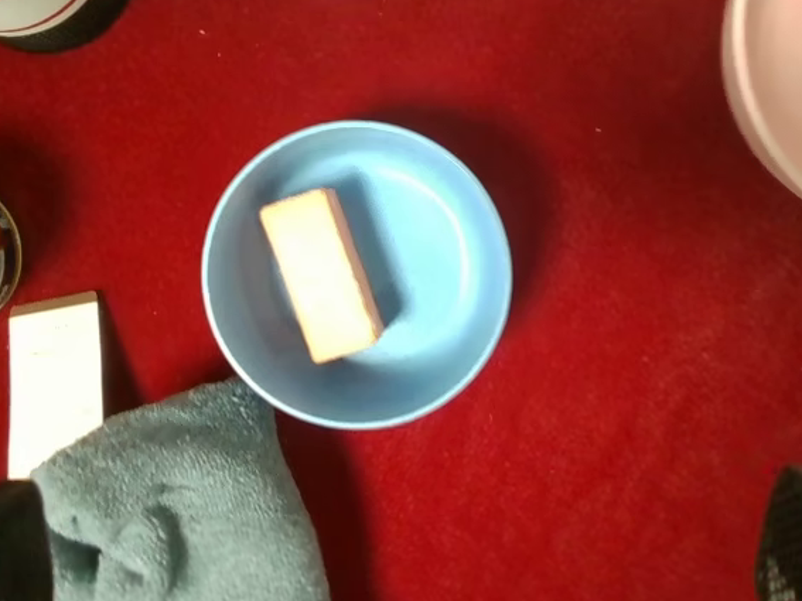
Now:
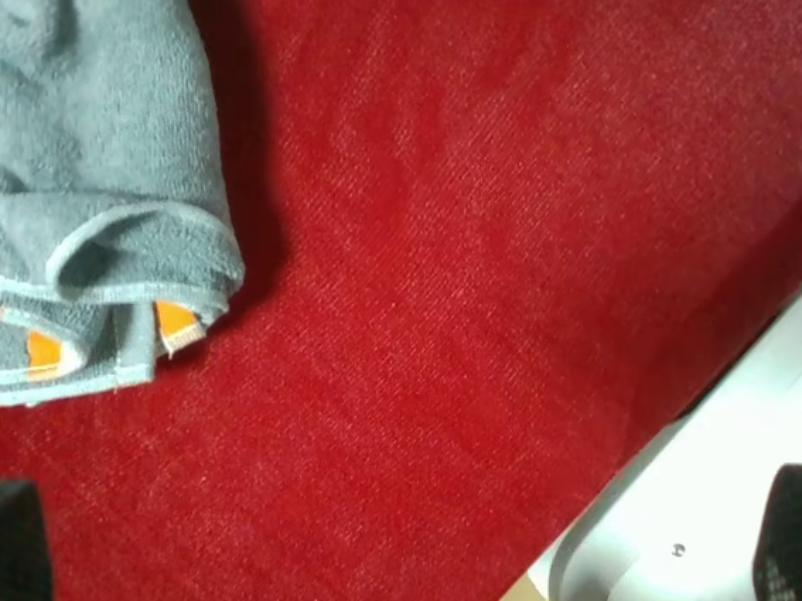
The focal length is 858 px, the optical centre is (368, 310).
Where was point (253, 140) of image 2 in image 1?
[356, 548]
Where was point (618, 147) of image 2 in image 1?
[737, 537]
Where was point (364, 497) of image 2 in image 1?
out of view
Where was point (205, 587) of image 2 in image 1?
out of view
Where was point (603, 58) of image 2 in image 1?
[716, 448]
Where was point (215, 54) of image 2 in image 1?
[309, 465]
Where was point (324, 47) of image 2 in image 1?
[421, 452]
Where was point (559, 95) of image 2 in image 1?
[672, 487]
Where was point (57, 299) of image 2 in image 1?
out of view
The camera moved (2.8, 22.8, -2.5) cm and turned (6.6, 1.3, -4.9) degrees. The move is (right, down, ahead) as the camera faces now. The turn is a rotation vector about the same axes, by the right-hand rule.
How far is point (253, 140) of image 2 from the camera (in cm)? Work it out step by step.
Match in image 1: (356, 548)
Lens distortion: small
Without the rotation = (356, 548) rotated by (-6.6, -1.3, 4.9) degrees = (310, 656)
Shift in y = 656 − 140 = 516 px
Pixels from centre = 656 − 310 = 346 px
Depth = (focal length × move down − pixels from centre × move ahead) / shift = (858 × 22.8 − 346 × (-2.5)) / 516 = (19562.4 − (-865)) / 516 = 20427.4 / 516 = 39.6 cm
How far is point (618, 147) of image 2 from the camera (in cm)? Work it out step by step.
Match in image 1: (737, 537)
Lens distortion: small
Without the rotation = (737, 537) rotated by (-6.6, -1.3, 4.9) degrees = (703, 675)
Shift in y = 675 − 147 = 528 px
Pixels from centre = 675 − 310 = 365 px
Depth = (focal length × move down − pixels from centre × move ahead) / shift = (858 × 22.8 − 365 × (-2.5)) / 528 = (19562.4 − (-912.5)) / 528 = 20474.9 / 528 = 38.8 cm
